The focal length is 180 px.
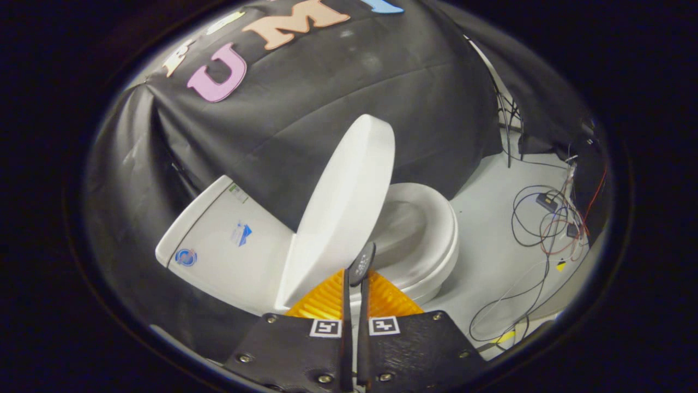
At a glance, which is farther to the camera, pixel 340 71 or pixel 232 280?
pixel 340 71

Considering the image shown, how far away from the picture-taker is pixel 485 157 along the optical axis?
0.907m

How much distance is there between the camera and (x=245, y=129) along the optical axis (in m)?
0.565

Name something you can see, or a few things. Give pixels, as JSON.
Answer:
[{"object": "seat", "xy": [431, 234]}]

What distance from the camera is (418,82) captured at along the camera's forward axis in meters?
0.476

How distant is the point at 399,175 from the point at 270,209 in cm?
63.3

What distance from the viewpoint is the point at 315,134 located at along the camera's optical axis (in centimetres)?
61.2

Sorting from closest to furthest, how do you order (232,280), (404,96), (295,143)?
(232,280)
(404,96)
(295,143)

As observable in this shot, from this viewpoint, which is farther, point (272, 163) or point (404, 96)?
point (272, 163)

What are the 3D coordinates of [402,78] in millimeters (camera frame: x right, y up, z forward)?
(176, 517, 472)

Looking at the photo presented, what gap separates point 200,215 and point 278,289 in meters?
0.276

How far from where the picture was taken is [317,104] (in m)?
0.541

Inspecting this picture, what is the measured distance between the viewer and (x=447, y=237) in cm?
27.2

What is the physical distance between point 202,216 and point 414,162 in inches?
29.48

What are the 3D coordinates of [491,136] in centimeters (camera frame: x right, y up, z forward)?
(79.3, 44.2, 73.0)

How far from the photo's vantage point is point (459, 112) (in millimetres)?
553

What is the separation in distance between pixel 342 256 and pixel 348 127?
593 mm

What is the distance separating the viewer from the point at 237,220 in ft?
1.258
